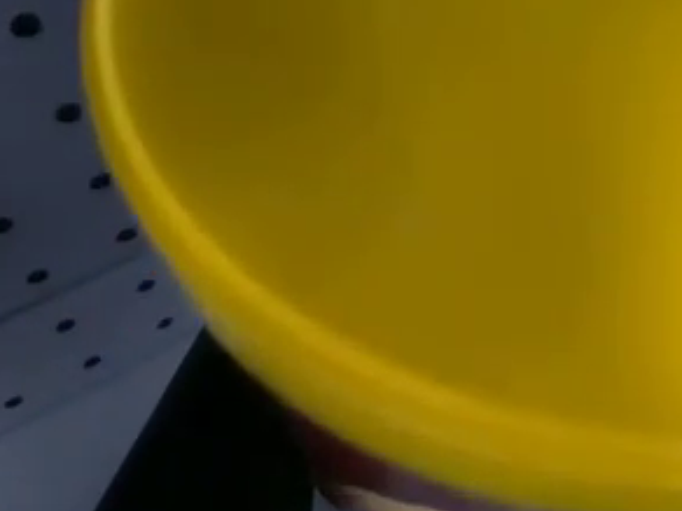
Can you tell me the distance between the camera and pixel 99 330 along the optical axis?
0.259 m

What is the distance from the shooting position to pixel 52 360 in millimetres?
256

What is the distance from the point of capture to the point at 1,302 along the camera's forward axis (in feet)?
0.771

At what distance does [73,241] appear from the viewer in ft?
0.760
